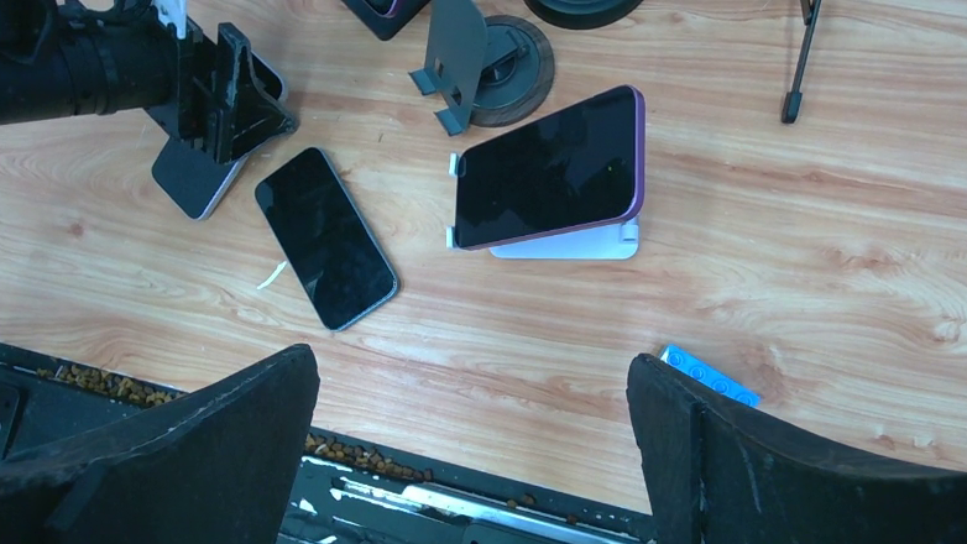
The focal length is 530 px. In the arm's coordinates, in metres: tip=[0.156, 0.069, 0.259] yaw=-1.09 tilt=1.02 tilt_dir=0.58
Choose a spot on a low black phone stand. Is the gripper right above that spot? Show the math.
Low black phone stand: at (385, 24)
Where the gripper would land: (538, 362)
Offset right in the image ≈ -0.124 m
Offset up in the image ≈ 0.283 m
Image right, in the arm's axes = (cos(yaw), sin(yaw)) = (cos(-1.09), sin(-1.09)) = (0.462, -0.887)
Image up, in the arm's axes = (-sin(yaw), cos(yaw)) = (0.887, 0.462)
Move = offset right × image right + offset up × image up = -0.124 × (0.462, -0.887) + 0.283 × (0.887, 0.462) = (0.194, 0.241) m
New position = tip + move = (0.156, 0.069) + (0.194, 0.241) = (0.350, 0.310) m
Length of the move = √(0.194² + 0.241²) = 0.309 m
Lined up (within 0.02 m)? 0.309 ≥ 0.02, so no
